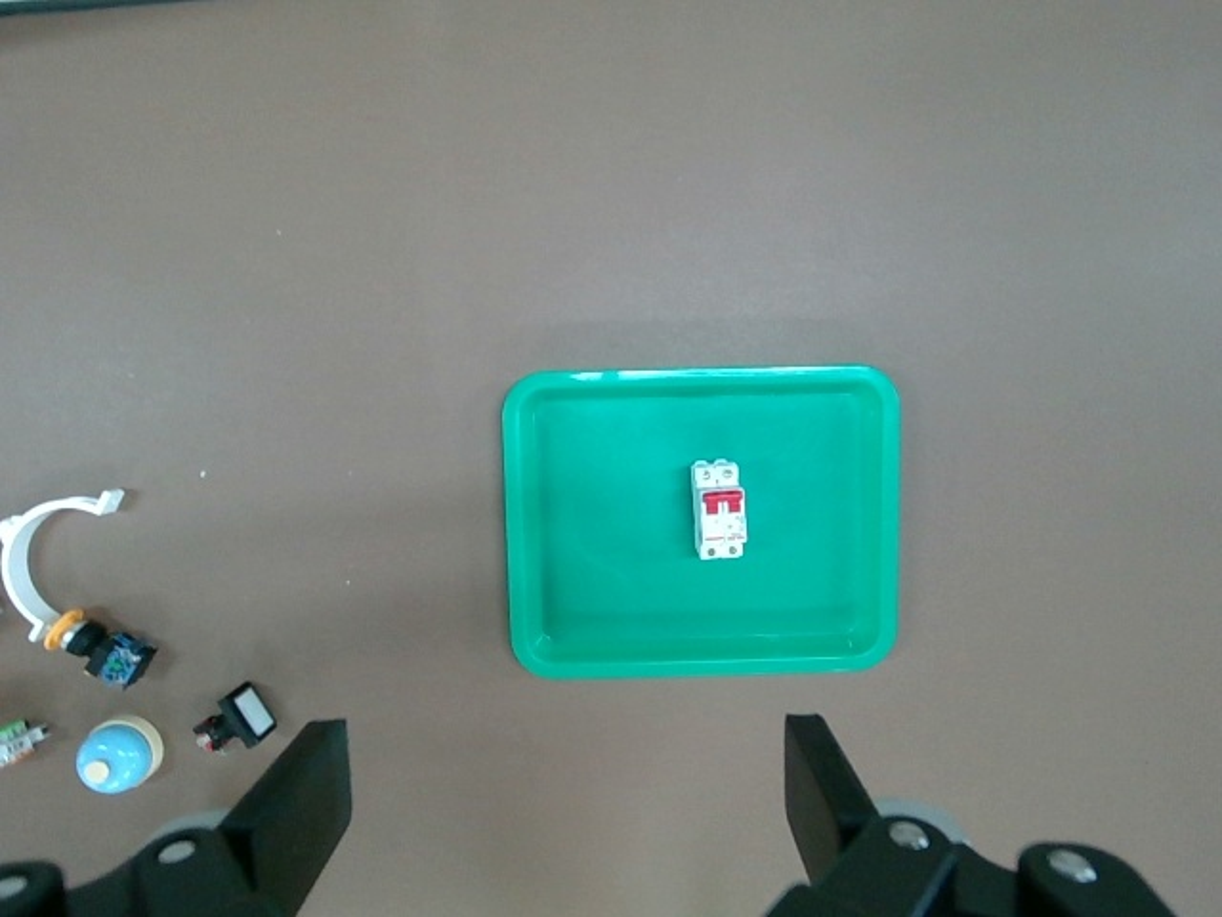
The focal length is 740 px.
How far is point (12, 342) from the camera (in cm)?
63.7
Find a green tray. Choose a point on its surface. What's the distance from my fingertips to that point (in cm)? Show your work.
Where the fingertips would meet: pixel (566, 730), depth ~ 16.4 cm
Green tray: pixel (613, 593), depth ~ 65.9 cm
Forward = object depth - fingertip depth = 65.9 - 16.4 = 49.5 cm
Right of the fingertips ~ 0.9 cm
Down from the fingertips ~ 5.7 cm
Total distance = sqrt(forward**2 + right**2 + down**2) = sqrt(49.5**2 + 0.9**2 + 5.7**2) = 49.8 cm
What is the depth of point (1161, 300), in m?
0.63
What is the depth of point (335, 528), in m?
0.65
